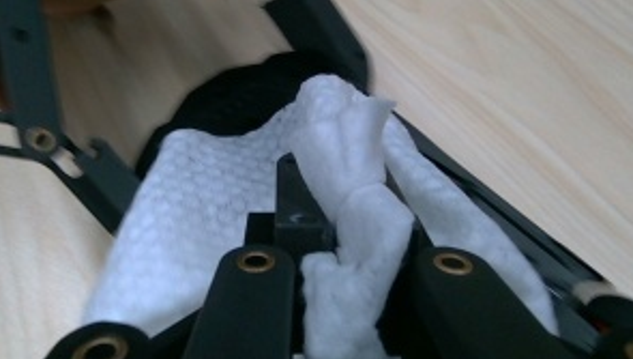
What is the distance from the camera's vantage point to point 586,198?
0.520 feet

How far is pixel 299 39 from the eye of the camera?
0.149m

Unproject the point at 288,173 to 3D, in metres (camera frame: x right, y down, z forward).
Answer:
(-0.006, -0.001, 0.089)

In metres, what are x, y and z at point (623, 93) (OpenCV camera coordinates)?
(0.114, -0.032, 0.181)

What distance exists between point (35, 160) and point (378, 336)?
0.086 m

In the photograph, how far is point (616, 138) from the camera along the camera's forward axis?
171mm

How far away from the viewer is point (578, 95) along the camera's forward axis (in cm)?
17.9

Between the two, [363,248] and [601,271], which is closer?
[363,248]

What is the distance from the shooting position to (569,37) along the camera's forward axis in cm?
19.4

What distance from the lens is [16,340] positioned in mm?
128

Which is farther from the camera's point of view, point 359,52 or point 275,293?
point 359,52

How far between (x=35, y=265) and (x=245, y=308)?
0.367ft

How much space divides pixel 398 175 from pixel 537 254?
0.094ft

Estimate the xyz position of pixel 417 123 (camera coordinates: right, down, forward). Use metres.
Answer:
(0.036, -0.020, 0.170)

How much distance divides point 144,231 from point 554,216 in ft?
0.420

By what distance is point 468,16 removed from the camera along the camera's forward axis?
7.79 inches

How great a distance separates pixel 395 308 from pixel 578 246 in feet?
0.334

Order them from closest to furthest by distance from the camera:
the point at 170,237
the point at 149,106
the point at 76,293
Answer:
1. the point at 170,237
2. the point at 76,293
3. the point at 149,106

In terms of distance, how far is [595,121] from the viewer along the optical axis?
6.85 inches

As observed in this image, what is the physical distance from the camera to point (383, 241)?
0.073m

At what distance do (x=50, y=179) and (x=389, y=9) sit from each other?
0.149 m

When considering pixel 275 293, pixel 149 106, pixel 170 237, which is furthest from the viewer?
pixel 149 106

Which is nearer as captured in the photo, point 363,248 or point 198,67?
point 363,248
